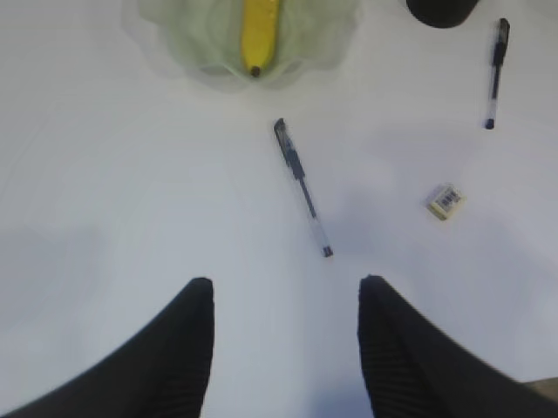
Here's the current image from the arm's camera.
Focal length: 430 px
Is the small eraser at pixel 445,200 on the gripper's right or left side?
I'm going with right.
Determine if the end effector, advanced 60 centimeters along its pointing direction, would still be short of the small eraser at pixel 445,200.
no
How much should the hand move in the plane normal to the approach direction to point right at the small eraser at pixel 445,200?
It's 15.8 centimeters right and 8.5 centimeters down.
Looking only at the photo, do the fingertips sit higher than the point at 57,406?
Yes.
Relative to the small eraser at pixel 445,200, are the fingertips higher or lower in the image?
The fingertips are lower in the image.
